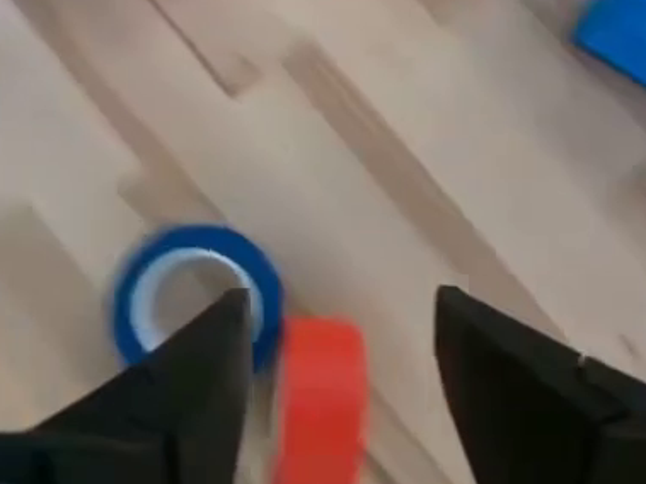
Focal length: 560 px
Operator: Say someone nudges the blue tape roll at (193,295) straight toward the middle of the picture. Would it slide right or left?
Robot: right
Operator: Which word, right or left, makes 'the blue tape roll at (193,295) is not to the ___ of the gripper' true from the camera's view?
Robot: right
